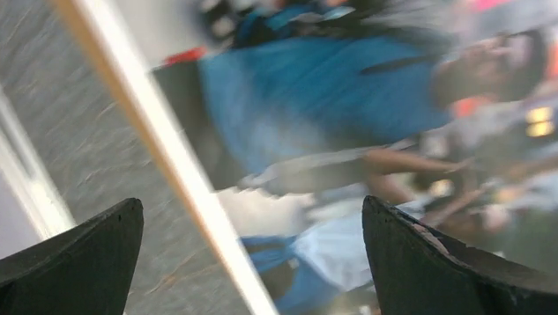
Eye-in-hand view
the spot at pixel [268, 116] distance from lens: 23.4 cm
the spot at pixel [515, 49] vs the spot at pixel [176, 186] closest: the spot at pixel [515, 49]
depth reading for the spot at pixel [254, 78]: 22.5 cm
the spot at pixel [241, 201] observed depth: 25.8 cm
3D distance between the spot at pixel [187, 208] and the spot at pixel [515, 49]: 21.9 cm
